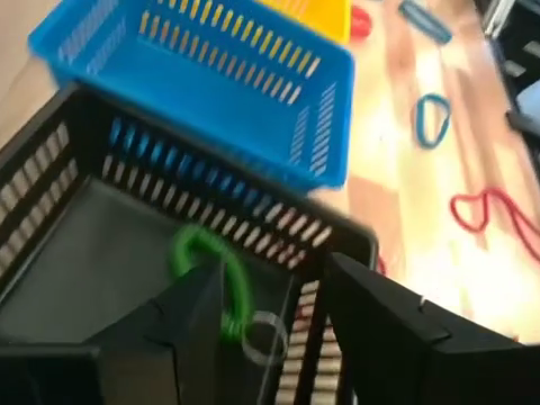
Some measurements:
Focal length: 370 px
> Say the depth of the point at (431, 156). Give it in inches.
12.9 inches.
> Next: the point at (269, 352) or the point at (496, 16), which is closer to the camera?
The point at (269, 352) sits closer.
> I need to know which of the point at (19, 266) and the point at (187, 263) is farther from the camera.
The point at (187, 263) is further away.
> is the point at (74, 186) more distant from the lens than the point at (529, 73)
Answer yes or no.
no
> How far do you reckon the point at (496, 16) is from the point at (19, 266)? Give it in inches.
approx 24.8 inches
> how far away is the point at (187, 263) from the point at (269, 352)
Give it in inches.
Looks like 2.4 inches.
